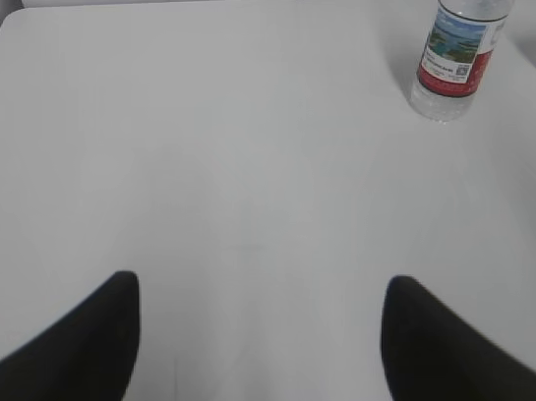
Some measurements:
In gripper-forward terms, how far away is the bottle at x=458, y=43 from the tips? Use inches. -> roughly 13.6 in
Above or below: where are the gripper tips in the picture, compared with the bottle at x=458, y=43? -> below
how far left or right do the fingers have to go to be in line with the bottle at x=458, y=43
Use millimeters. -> 175 mm right
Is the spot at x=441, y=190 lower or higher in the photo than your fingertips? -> higher
